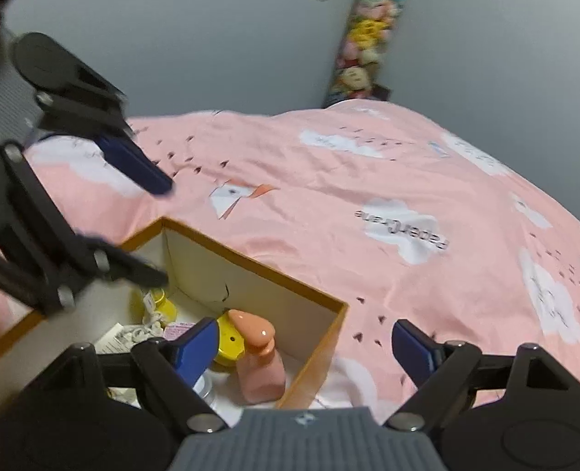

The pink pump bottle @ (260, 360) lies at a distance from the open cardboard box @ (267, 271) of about 0.08 m.
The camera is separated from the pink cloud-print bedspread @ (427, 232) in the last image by 0.54 m.
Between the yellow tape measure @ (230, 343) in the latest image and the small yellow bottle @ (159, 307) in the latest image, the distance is 0.09 m.
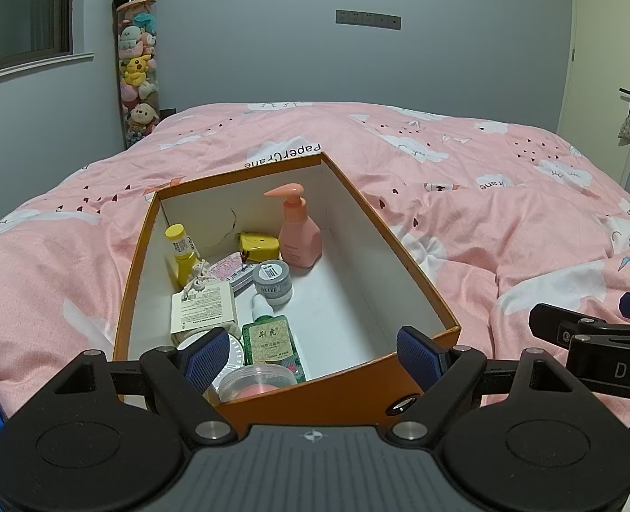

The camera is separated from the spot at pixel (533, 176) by 0.77 m.
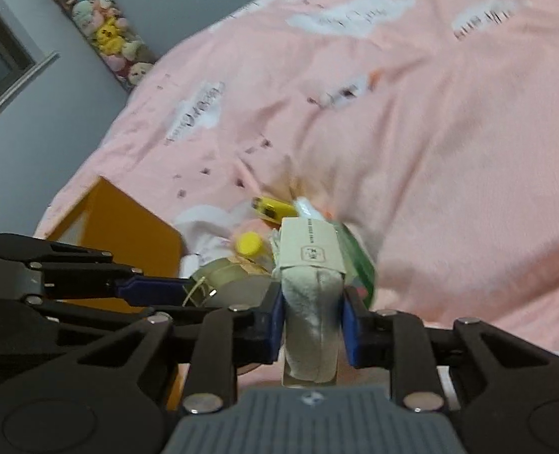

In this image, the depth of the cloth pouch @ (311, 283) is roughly 0.13 m.
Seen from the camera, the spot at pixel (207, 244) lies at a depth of 0.40 m.
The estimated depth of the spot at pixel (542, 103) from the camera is 0.18 m.
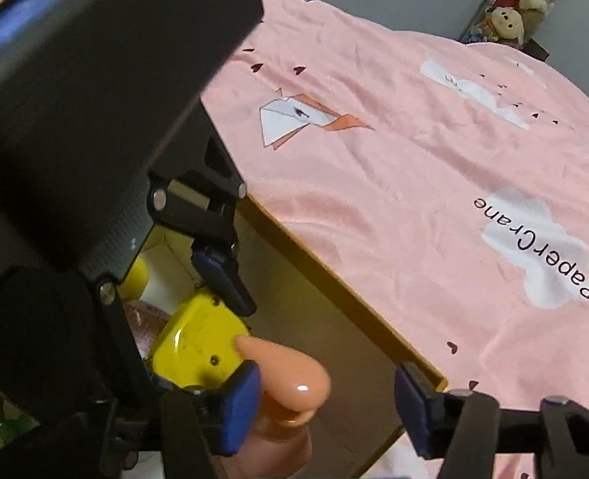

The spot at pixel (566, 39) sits 1.51 m from the camera.
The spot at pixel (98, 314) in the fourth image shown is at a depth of 0.13 m.
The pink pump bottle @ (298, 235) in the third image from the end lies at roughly 0.37 m from the camera.
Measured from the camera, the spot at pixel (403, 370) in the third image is 0.07 m away.
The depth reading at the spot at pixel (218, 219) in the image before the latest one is 0.40 m.
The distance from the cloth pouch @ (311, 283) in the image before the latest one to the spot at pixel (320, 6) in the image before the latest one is 0.71 m.
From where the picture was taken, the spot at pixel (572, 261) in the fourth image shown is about 0.39 m away.
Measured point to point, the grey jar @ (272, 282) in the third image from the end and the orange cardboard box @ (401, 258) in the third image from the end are 0.14 m apart.
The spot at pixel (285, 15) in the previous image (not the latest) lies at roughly 0.64 m from the camera.
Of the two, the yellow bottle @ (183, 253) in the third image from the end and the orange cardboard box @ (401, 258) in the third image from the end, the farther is the yellow bottle.
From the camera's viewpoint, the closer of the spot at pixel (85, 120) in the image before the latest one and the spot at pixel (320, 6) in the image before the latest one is the spot at pixel (320, 6) in the image before the latest one.
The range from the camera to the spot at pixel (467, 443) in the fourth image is 0.07 m.
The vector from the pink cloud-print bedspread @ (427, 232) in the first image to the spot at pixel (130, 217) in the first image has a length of 0.45 m.
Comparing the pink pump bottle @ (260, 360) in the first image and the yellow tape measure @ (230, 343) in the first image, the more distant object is the yellow tape measure.
